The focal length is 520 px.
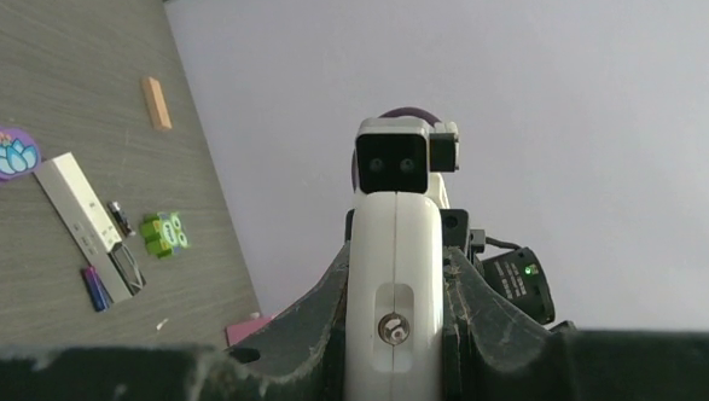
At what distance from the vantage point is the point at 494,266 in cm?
35.0

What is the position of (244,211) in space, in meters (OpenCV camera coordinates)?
(-0.189, 0.020, 0.947)

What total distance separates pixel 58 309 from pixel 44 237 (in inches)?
2.62

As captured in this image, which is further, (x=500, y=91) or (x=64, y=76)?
(x=500, y=91)

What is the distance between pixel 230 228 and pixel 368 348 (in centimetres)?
83.4

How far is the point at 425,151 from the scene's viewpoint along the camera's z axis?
299mm

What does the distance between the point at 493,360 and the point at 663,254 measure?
91.5 centimetres

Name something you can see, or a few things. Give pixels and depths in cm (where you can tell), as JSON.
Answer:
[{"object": "blue-purple battery", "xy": [97, 289], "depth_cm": 53.1}, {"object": "remote control", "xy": [82, 213], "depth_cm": 52.3}, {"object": "dark battery", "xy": [120, 219]}, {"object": "counter", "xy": [1, 30], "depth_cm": 54.1}]

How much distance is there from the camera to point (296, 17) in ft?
3.130

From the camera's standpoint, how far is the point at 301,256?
3.044ft

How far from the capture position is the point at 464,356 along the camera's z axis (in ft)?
0.266

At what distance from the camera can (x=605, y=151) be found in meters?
0.850

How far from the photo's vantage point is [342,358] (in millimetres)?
88

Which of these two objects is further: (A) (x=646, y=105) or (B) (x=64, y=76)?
(A) (x=646, y=105)

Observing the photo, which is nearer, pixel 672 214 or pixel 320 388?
pixel 320 388

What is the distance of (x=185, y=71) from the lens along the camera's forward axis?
94.5 centimetres

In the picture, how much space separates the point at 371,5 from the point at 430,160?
710 millimetres

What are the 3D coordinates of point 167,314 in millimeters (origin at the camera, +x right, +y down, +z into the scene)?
(-214, 132, 634)
